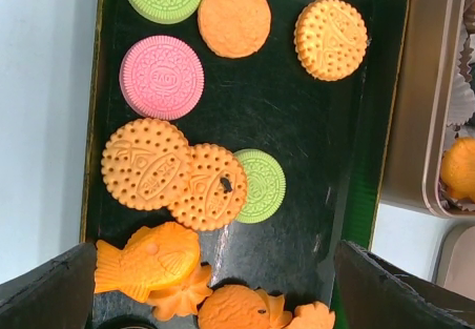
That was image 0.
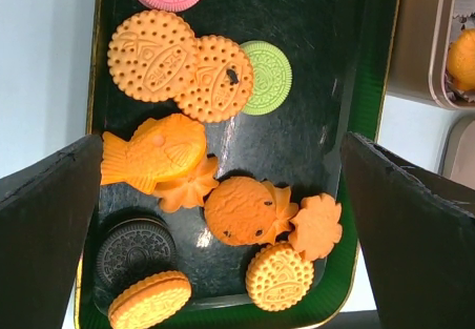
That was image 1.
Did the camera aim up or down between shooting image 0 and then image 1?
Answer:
down
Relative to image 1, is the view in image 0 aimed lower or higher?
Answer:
higher
